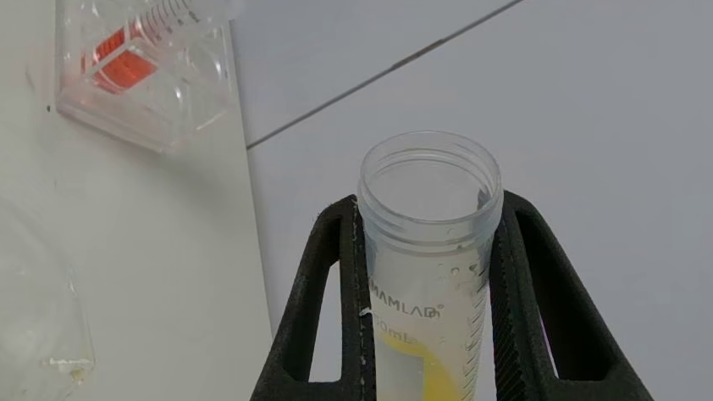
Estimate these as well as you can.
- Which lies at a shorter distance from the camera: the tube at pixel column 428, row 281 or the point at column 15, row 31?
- The tube at pixel column 428, row 281 is in front.
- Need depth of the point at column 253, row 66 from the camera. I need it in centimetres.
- Close to 52.6 cm.
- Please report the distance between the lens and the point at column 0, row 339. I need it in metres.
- The depth is 0.257 m.
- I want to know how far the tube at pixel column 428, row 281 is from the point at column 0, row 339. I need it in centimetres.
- About 23.2 cm apart.
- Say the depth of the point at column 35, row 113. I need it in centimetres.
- Roughly 32.4 cm from the viewpoint.
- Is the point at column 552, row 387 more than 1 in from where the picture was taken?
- Yes
